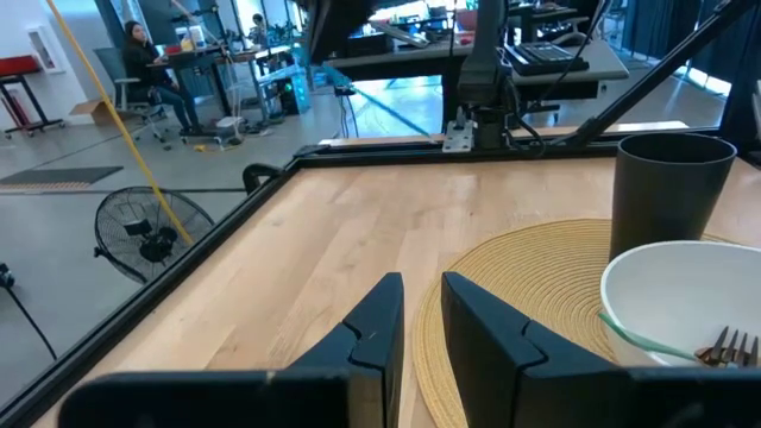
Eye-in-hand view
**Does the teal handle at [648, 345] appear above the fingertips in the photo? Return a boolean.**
False.

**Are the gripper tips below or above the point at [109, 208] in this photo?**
Below.

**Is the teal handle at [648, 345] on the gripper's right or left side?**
Right.

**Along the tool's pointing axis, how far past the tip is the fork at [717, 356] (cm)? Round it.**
13 cm.

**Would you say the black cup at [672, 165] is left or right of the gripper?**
Right.

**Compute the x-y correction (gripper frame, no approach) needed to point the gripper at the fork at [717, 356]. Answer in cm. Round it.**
Right: 23 cm / down: 13 cm.

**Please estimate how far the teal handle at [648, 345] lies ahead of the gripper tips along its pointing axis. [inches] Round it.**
3 in.

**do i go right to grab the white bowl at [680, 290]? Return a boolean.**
True

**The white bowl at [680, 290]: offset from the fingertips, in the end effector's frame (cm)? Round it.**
Right: 22 cm / down: 10 cm / forward: 16 cm.

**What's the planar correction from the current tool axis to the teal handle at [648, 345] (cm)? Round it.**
Right: 14 cm / down: 9 cm.

